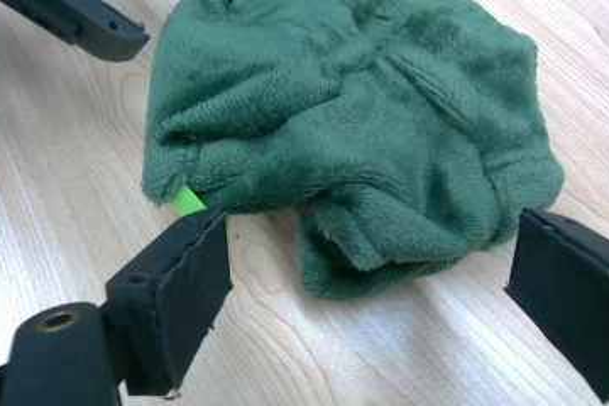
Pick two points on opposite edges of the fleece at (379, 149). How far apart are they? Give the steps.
Real size ≈ 13.8 cm
Edge pixels: (146, 149), (550, 149)
Apparent size = 550 - 146 = 404 px
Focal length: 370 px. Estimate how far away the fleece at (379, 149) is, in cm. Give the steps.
Distance from the camera = focal length × real size / apparent size = 370 × 13.8 / 404 = 12.6 cm
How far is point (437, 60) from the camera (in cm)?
13.0
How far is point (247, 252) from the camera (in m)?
0.153
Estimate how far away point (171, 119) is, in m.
0.116
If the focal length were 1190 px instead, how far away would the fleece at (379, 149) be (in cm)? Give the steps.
Distance from the camera = focal length × real size / apparent size = 1190 × 13.8 / 404 = 40.6 cm
